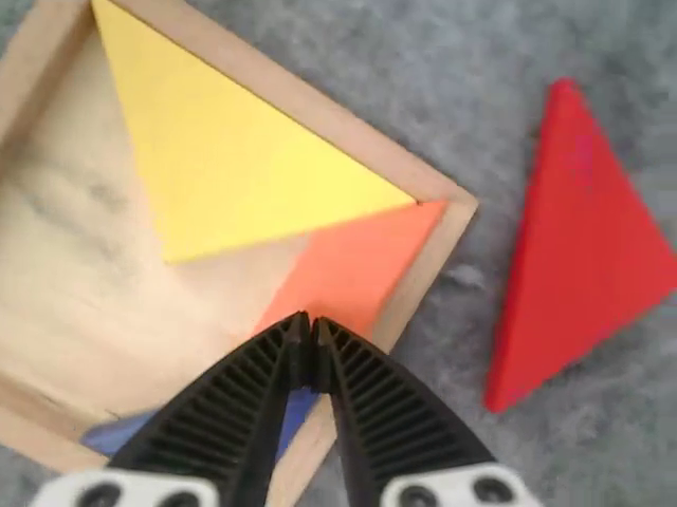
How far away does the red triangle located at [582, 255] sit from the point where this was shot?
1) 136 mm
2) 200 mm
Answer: 1
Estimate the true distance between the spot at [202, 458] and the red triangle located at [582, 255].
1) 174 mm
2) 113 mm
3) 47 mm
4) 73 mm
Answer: 2
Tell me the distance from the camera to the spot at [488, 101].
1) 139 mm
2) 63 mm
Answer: 1
